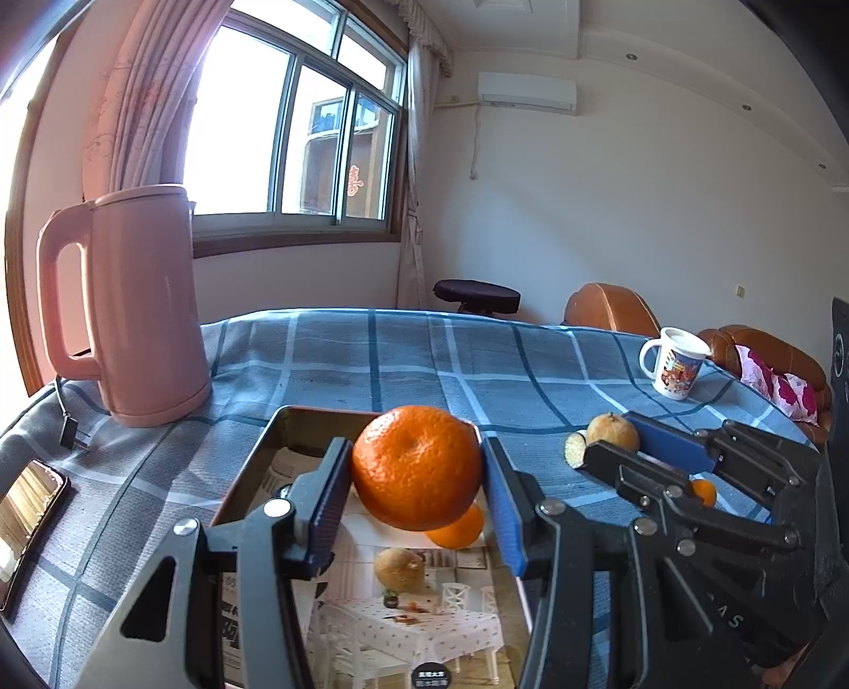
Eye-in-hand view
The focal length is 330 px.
Question: To slide the printed mug away from the large orange at pixel [417, 467], which way should I push it, right or left, from the camera's view?
Answer: right

Question: Suppose the image is mirrored across its vertical midline. Is the printed mug then right or left of centre?
Answer: left

Question: If the image is covered over from the top downward, is the large orange at pixel [417, 467] hidden before the pink kettle?
Answer: no

Question: Sweeping a ruler's edge bottom-to-top across the picture, which object does it meet first, the pink kettle or the tan round fruit at pixel [399, 571]?
Answer: the tan round fruit

Question: Suppose the pink kettle gets bumped leftward in the photo. Does that move it toward the centre?
Answer: no

Question: Is it untrue that the pink kettle is not left of the tan round fruit at pixel [399, 571]?
Answer: yes

